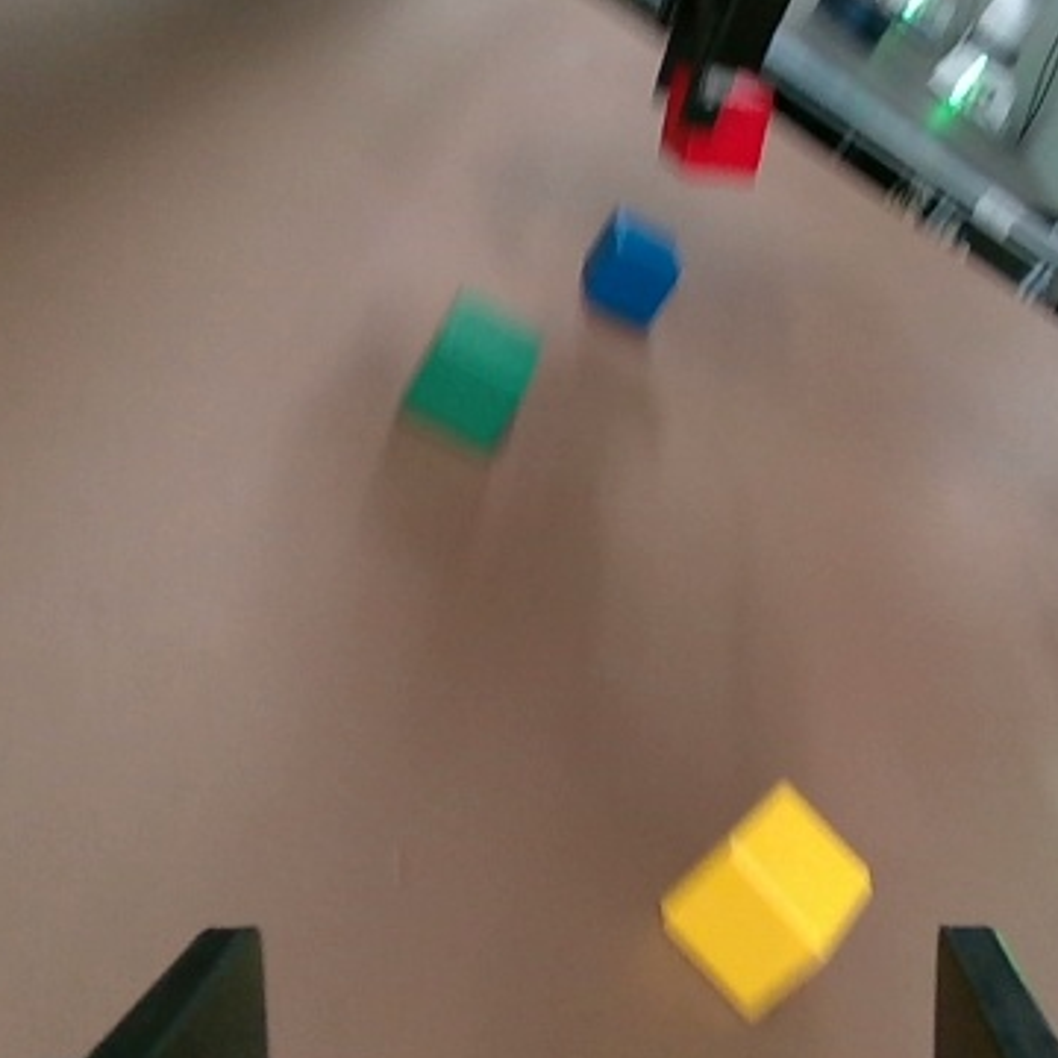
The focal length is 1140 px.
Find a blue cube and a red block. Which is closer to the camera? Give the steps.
Blue cube: at (630, 271), depth ≈ 74.9 cm
Red block: at (727, 127), depth ≈ 63.1 cm
Depths: 63.1 < 74.9
Answer: red block
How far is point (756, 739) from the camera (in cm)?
53.8
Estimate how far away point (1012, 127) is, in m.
2.589
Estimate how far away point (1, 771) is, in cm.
32.9
